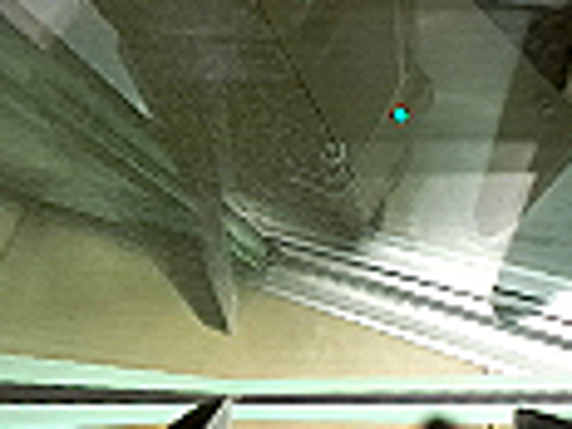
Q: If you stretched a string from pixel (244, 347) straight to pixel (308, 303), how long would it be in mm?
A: 192
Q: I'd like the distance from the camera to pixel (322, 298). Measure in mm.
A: 1068
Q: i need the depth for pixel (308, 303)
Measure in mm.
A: 1096
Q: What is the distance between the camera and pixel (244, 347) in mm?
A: 1000
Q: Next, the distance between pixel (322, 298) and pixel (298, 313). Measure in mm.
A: 73
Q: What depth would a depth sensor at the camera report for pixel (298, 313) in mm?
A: 1088
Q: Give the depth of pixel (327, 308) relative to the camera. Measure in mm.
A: 1089
